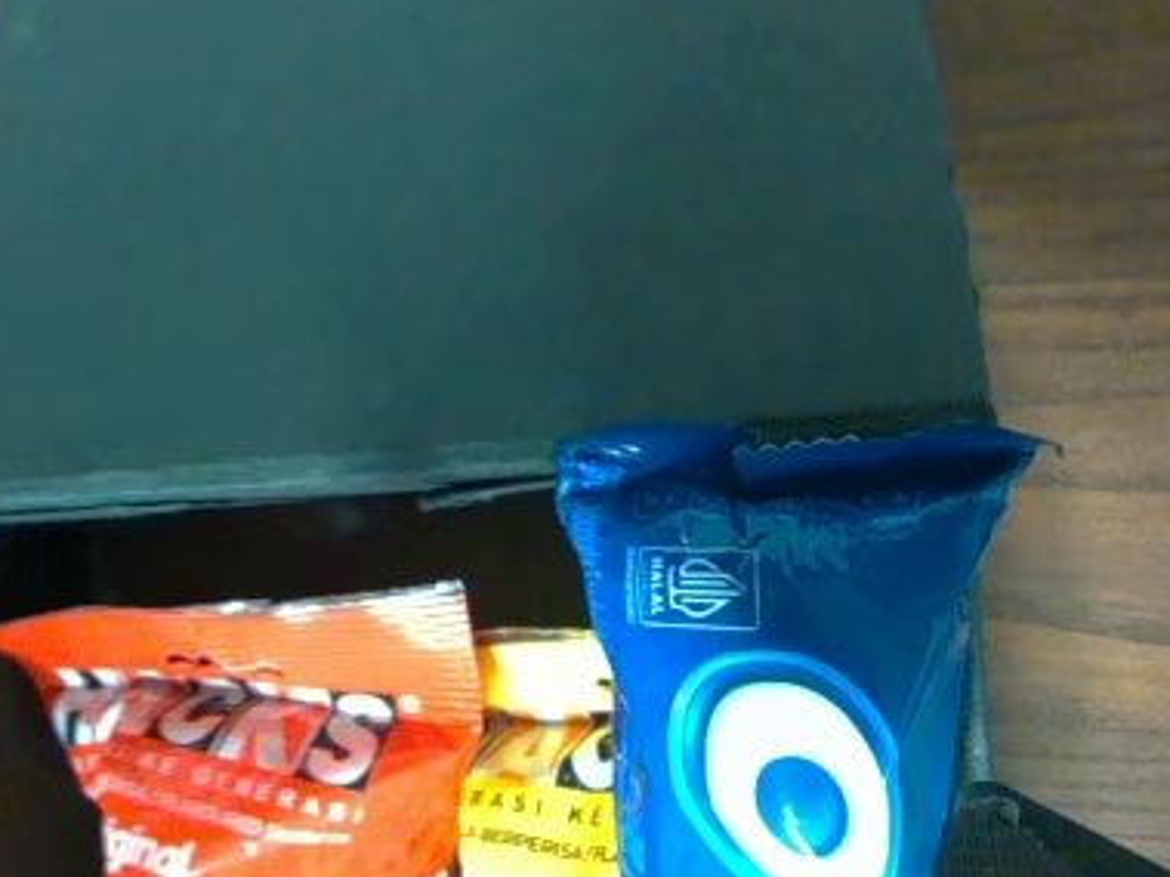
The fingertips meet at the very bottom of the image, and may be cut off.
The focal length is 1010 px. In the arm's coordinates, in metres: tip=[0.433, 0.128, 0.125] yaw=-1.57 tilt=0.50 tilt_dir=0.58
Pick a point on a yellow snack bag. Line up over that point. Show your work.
Yellow snack bag: pixel (538, 841)
Going straight down, the gripper lands at: (586, 691)
Offset right in the image ≈ -0.008 m
Offset up in the image ≈ -0.026 m
Image right, in the arm's axes = (cos(yaw), sin(yaw)) = (cos(-1.57), sin(-1.57)) = (0.001, -1.000)
Image up, in the arm's axes = (-sin(yaw), cos(yaw)) = (1.000, 0.001)
Move = offset right × image right + offset up × image up = -0.008 × (0.001, -1.000) + (-0.026) × (1.000, 0.001) = (-0.026, 0.008) m
Goal = tip + move = (0.433, 0.128) + (-0.026, 0.008) = (0.407, 0.136) m
Length of the move = √((-0.026)² + 0.008²) = 0.027 m
Lined up before the move (within 0.02 m)? 0.027 ≥ 0.02, so no
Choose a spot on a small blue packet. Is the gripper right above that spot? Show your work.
Small blue packet: pixel (779, 560)
Going straight down, the gripper lands at: (586, 691)
Offset right in the image ≈ 0.031 m
Offset up in the image ≈ 0.027 m
Image right, in the arm's axes = (cos(yaw), sin(yaw)) = (cos(-1.57), sin(-1.57)) = (0.001, -1.000)
Image up, in the arm's axes = (-sin(yaw), cos(yaw)) = (1.000, 0.001)
Move = offset right × image right + offset up × image up = 0.031 × (0.001, -1.000) + 0.027 × (1.000, 0.001) = (0.027, -0.031) m
Goal = tip + move = (0.433, 0.128) + (0.027, -0.031) = (0.460, 0.097) m
Length of the move = √(0.027² + (-0.031)²) = 0.041 m
Lined up (within 0.02 m)? 0.041 ≥ 0.02, so no
